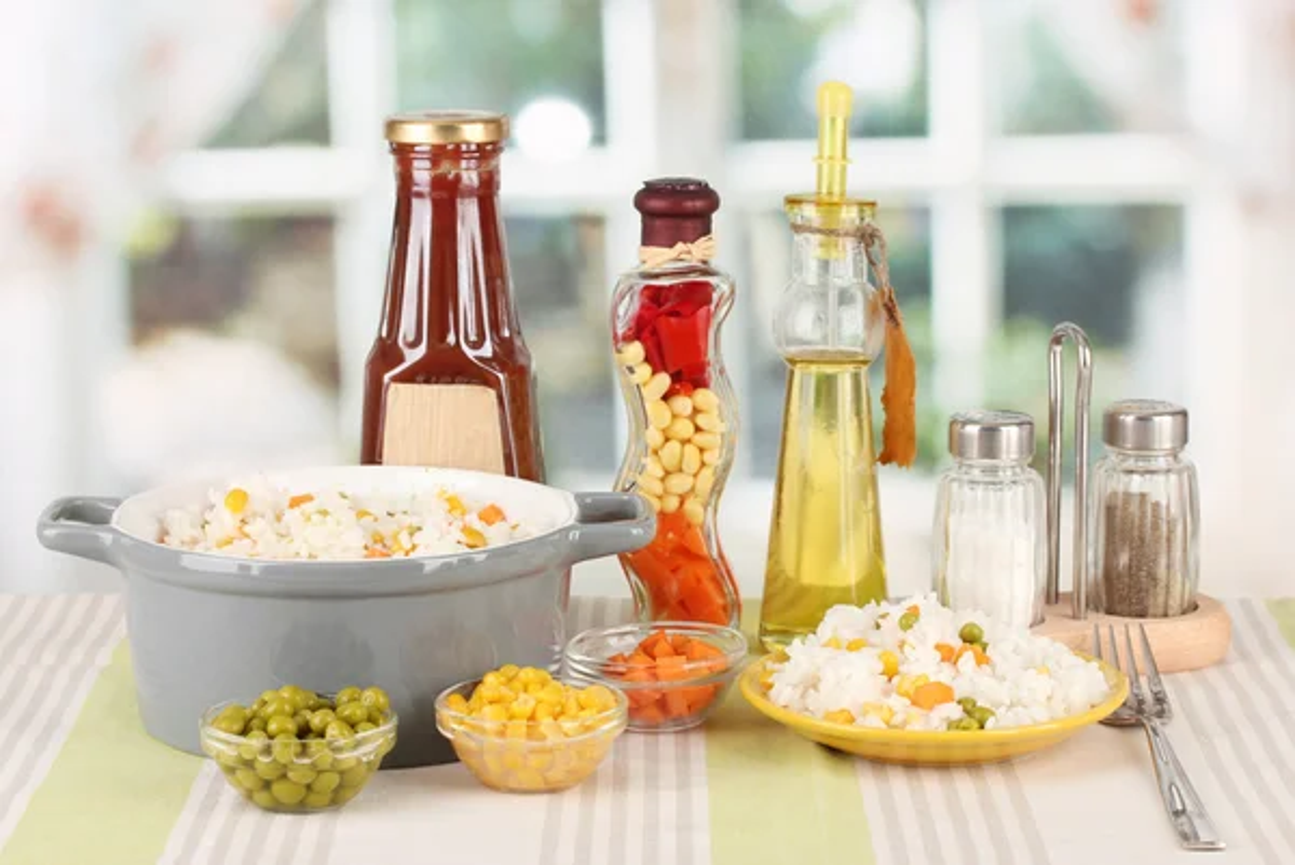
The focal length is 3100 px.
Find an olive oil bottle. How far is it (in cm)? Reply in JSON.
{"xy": [825, 402], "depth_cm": 159.6}
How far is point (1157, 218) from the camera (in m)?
1.846
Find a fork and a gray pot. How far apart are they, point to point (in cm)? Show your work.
Fork: pixel (1160, 740), depth ≈ 144.9 cm
Gray pot: pixel (344, 600), depth ≈ 141.0 cm
Offset in the image plane ≈ 38.3 cm
Depth offset = 144.9 − 141.0 = 3.9 cm
Distance = √(offset in the image plane² + depth offset²) = √(38.3² + 3.9²) = 38.5 cm
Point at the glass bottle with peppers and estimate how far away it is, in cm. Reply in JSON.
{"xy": [676, 406], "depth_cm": 159.0}
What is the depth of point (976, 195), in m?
1.836
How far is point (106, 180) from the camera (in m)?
1.861
